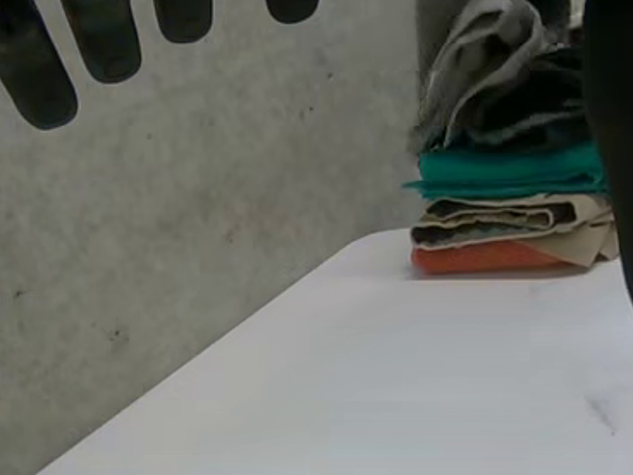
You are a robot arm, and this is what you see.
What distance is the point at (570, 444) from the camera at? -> 41.1 cm
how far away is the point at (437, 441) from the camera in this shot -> 46.3 cm
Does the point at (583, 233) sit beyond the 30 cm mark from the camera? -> Yep
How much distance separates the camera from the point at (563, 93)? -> 59.9 cm
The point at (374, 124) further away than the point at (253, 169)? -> Yep
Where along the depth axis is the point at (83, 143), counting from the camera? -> 74.3 cm
